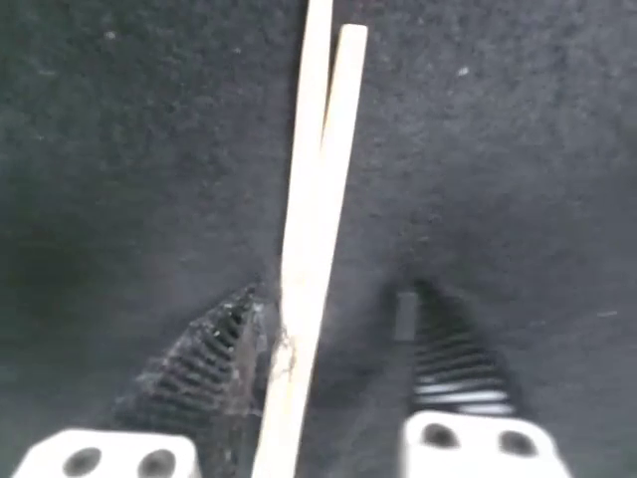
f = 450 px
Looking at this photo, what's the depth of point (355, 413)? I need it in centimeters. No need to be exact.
13
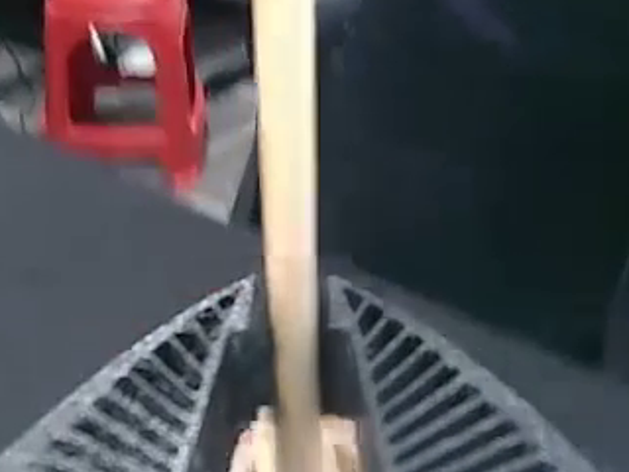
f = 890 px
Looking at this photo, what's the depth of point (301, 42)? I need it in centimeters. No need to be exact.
12
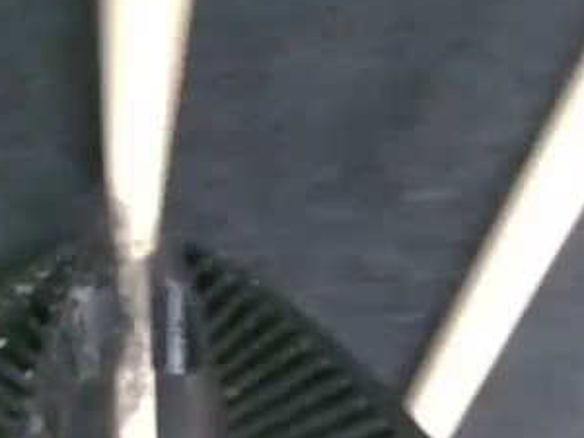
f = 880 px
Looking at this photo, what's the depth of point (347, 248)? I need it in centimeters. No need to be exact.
13
